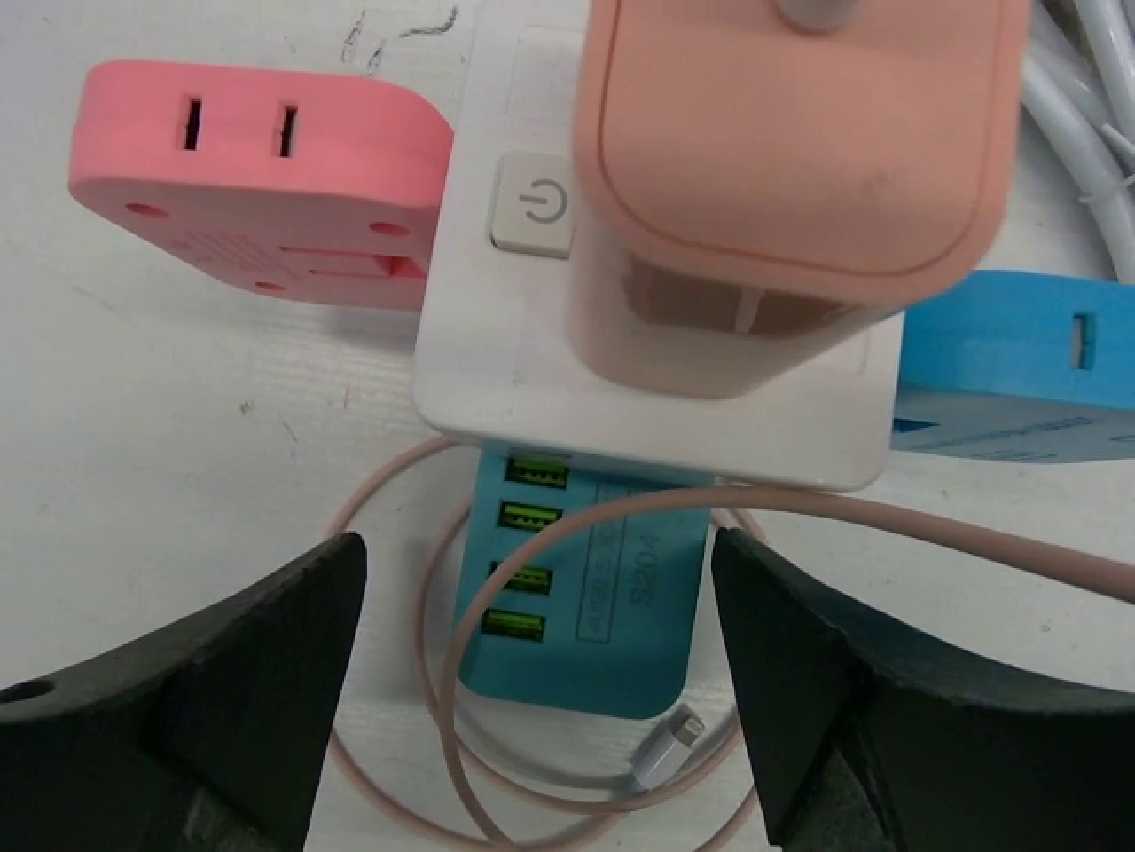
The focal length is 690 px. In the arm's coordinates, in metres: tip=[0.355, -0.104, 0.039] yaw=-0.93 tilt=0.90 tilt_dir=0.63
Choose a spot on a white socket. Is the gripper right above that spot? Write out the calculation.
White socket: pixel (515, 338)
Spot straight below the gripper: (541, 545)
Error right in the picture ≈ -0.002 m
Error up in the picture ≈ 0.031 m
Picture right, in the arm's axes = (cos(yaw), sin(yaw)) = (cos(-0.93), sin(-0.93)) = (0.598, -0.802)
Picture up, in the arm's axes = (-sin(yaw), cos(yaw)) = (0.802, 0.598)
Move = error right × picture right + error up × picture up = -0.002 × (0.598, -0.802) + 0.031 × (0.802, 0.598) = (0.024, 0.020) m
New position = tip + move = (0.355, -0.104) + (0.024, 0.020) = (0.379, -0.084) m
Length of the move = √(0.024² + 0.020²) = 0.031 m
Lined up (within 0.02 m)? 0.031 ≥ 0.02, so no
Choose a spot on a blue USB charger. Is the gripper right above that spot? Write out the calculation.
Blue USB charger: pixel (586, 613)
Spot straight below the gripper: (541, 545)
Error right in the picture ≈ 0.010 m
Error up in the picture ≈ -0.012 m
Picture right, in the arm's axes = (cos(yaw), sin(yaw)) = (cos(-0.93), sin(-0.93)) = (0.598, -0.802)
Picture up, in the arm's axes = (-sin(yaw), cos(yaw)) = (0.802, 0.598)
Move = error right × picture right + error up × picture up = 0.010 × (0.598, -0.802) + (-0.012) × (0.802, 0.598) = (-0.004, -0.015) m
New position = tip + move = (0.355, -0.104) + (-0.004, -0.015) = (0.351, -0.119) m
Length of the move = √((-0.004)² + (-0.015)²) = 0.016 m
Lined up (within 0.02 m)? 0.016 < 0.02, so yes
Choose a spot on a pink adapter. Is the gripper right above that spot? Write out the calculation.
Pink adapter: pixel (249, 160)
Spot straight below the gripper: (541, 545)
Error right in the picture ≈ -0.037 m
Error up in the picture ≈ 0.056 m
Picture right, in the arm's axes = (cos(yaw), sin(yaw)) = (cos(-0.93), sin(-0.93)) = (0.598, -0.802)
Picture up, in the arm's axes = (-sin(yaw), cos(yaw)) = (0.802, 0.598)
Move = error right × picture right + error up × picture up = -0.037 × (0.598, -0.802) + 0.056 × (0.802, 0.598) = (0.023, 0.063) m
New position = tip + move = (0.355, -0.104) + (0.023, 0.063) = (0.378, -0.041) m
Length of the move = √(0.023² + 0.063²) = 0.067 m
Lined up (within 0.02 m)? 0.067 ≥ 0.02, so no
